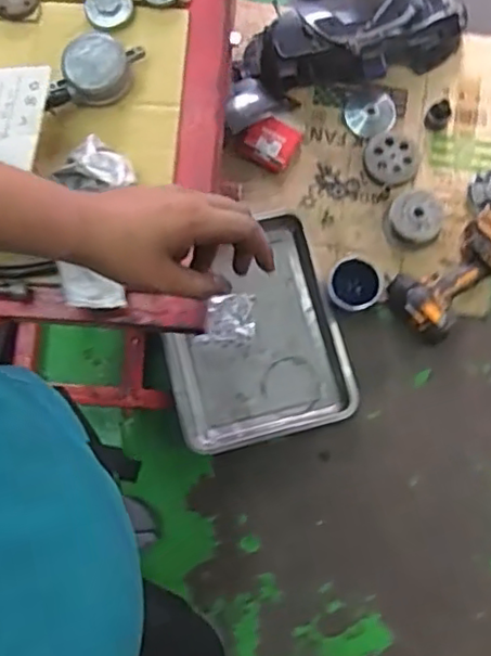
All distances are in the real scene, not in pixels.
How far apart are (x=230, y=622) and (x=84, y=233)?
105.0cm

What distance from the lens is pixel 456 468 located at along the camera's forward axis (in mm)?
1368

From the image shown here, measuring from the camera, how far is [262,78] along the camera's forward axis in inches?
58.77

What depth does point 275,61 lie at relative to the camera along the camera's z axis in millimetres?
1470

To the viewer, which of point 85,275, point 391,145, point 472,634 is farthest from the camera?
point 391,145

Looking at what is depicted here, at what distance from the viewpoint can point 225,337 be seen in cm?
137.8

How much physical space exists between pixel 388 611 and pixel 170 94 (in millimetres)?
1037

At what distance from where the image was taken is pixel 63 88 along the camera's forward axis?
757 mm

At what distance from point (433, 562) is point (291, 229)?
73.4 cm

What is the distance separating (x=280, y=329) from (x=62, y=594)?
1108mm

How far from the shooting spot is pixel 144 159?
76.0 centimetres

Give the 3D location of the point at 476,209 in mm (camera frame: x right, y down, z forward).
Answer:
(485, -245, 1424)

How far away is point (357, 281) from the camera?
4.382 ft

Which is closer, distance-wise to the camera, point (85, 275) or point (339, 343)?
point (85, 275)

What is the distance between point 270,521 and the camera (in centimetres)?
135.2

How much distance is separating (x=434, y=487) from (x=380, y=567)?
190 millimetres

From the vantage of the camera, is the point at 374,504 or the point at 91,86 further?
the point at 374,504

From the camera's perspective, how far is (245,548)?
133.9 cm

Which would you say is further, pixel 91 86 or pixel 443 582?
pixel 443 582

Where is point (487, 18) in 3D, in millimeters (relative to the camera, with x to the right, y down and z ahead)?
(562, -713, 1580)

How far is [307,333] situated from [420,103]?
57.0 centimetres

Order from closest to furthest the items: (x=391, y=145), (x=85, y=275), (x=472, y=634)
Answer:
(x=85, y=275) → (x=472, y=634) → (x=391, y=145)

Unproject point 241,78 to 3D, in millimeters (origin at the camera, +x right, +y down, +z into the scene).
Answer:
(-7, -542, 1497)
